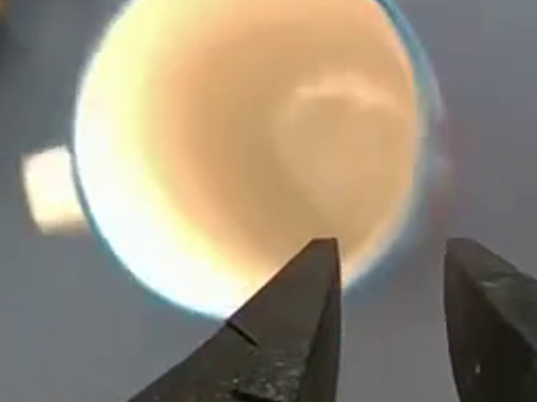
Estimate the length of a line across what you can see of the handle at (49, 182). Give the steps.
True size ≈ 3.1 cm
Endpoints: (42, 150), (60, 230)
Size in pixels = sqrt((60 - 42)^2 + (230 - 150)^2) = 82 px
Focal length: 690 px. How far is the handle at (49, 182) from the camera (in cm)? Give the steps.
Depth = focal length * true size / size in pixels = 690 * 3.1 / 82 = 26.1 cm
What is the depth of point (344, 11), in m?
0.151
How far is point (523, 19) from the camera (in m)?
0.229
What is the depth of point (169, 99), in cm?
15.9
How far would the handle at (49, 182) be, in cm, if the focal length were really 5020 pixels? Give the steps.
Depth = focal length * true size / size in pixels = 5020 * 3.1 / 82 = 189.8 cm
